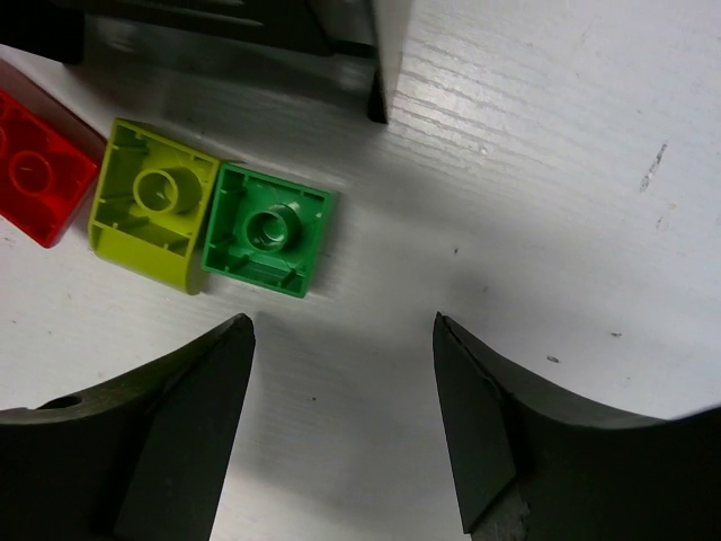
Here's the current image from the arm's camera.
### In this frame rotated by 180 degrees, is the upside-down green brick seen at 268,230 to the left or right of the red brick seen at 35,169?
1. right 2. left
2

### Setting something down next to the upside-down green brick seen at 268,230 but not between the upside-down green brick seen at 268,230 and the lime brick seen at 152,203, which side of the upside-down green brick seen at 268,230 should it go, right or left?
1. right 2. left
1

### To carry the lime brick seen at 152,203 over to the red brick seen at 35,169, should the arm head toward the left side of the frame?
1. no 2. yes
2

